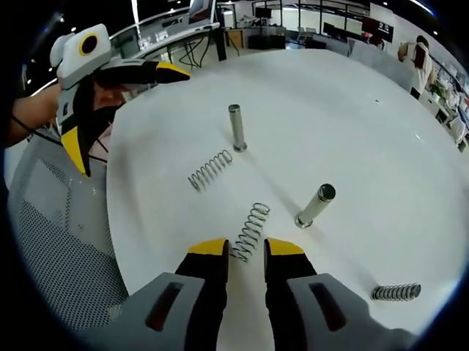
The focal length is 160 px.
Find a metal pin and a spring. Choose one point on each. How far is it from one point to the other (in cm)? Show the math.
Metal pin: at (239, 145), depth ≈ 17.9 cm
Spring: at (201, 178), depth ≈ 16.4 cm
Difference across the image ≈ 5.7 cm
Depth difference = 17.9 − 16.4 = 1.5 cm
Straight-line distance = √(difference across the image² + depth difference²) = √(5.7² + 1.5²) = 5.9 cm
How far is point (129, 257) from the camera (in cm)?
11.5
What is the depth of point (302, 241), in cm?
11.6
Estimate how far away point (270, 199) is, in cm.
14.3
